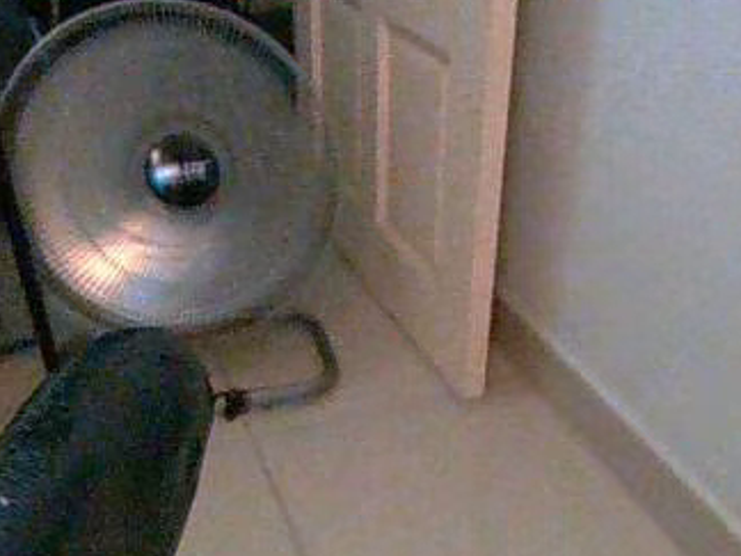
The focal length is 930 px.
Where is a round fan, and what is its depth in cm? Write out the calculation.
Location: (168, 172)
Endpoints: (134, 0), (207, 326)
Size in pixels = sqrt((207 - 134)^2 + (326 - 0)^2) = 334 px
True size: about 40.5 cm
Distance = focal length * true size / size in pixels = 930 * 40.5 / 334 = 112.8 cm
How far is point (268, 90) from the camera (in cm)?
118.4
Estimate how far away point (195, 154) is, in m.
1.12
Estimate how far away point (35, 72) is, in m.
1.09
